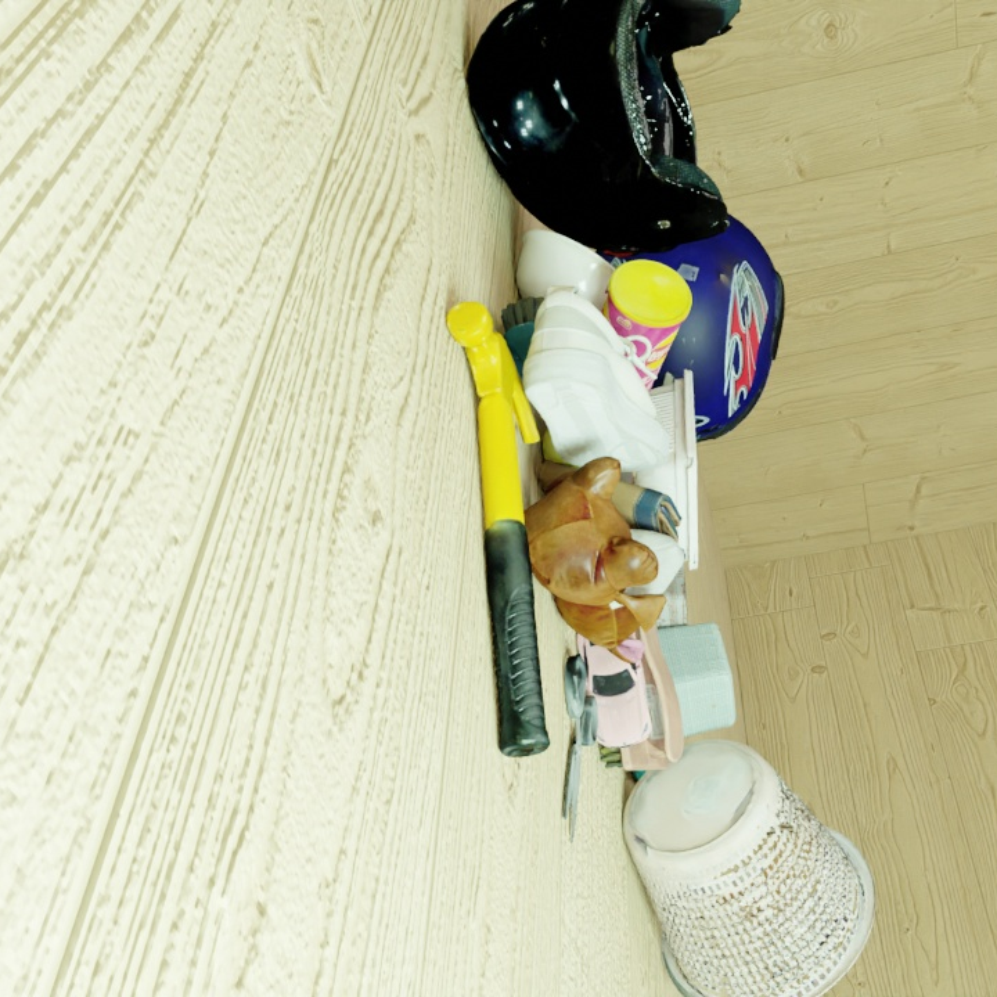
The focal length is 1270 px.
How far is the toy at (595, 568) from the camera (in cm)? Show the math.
Edges: (562, 474), (631, 639)
True span parallel to the image plane ≈ 14.4 cm
Apparent span = √((631 - 562)² + (639 - 474)²) = 179 px
Depth = focal length × true span / apparent span = 1270 × 14.4 / 179 = 102.2 cm
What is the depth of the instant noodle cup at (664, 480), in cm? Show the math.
Edges: (682, 376), (689, 570)
True span parallel to the image plane ≈ 18.8 cm
Apparent span = √((689 - 682)² + (570 - 376)²) = 194 px
Depth = focal length × true span / apparent span = 1270 × 18.8 / 194 = 123.1 cm
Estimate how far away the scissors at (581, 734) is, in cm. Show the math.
Edges: (576, 654), (573, 839)
True span parallel to the image plane ≈ 14.8 cm
Apparent span = √((576 - 573)² + (839 - 654)²) = 185 px
Depth = focal length × true span / apparent span = 1270 × 14.8 / 185 = 101.6 cm
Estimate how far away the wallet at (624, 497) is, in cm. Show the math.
Edges: (536, 470), (681, 522)
True span parallel to the image plane ≈ 13.2 cm
Apparent span = √((681 - 536)² + (522 - 470)²) = 154 px
Depth = focal length × true span / apparent span = 1270 × 13.2 / 154 = 108.9 cm
